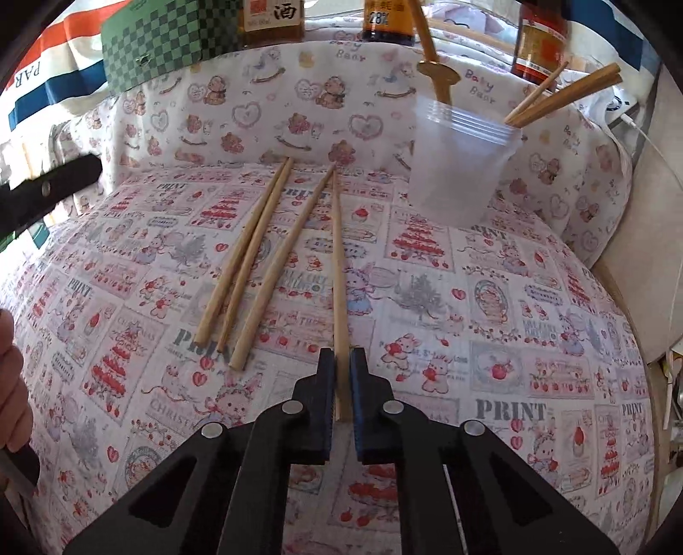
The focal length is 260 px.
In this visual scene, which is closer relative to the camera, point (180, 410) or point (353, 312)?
point (180, 410)

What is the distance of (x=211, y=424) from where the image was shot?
66mm

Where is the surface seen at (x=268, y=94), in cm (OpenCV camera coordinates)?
(-7.8, -20.5, 21.5)

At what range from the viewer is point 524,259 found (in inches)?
7.71

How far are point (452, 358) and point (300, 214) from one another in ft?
0.519

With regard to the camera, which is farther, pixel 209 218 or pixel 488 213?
pixel 488 213

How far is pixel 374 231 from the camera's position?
204 millimetres

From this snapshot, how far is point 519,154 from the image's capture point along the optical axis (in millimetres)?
214

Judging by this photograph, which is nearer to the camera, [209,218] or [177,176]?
[209,218]

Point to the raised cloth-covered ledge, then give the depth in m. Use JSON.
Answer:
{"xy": [265, 115], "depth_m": 0.233}

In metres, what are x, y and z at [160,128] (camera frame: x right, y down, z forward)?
(-0.241, -0.212, 0.236)

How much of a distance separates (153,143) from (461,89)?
38.7 cm

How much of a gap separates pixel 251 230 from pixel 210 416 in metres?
0.139

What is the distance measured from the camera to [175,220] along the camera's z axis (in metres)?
0.210

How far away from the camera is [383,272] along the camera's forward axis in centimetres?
17.6

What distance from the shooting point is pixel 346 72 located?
0.190m

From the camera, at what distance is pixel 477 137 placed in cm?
14.2
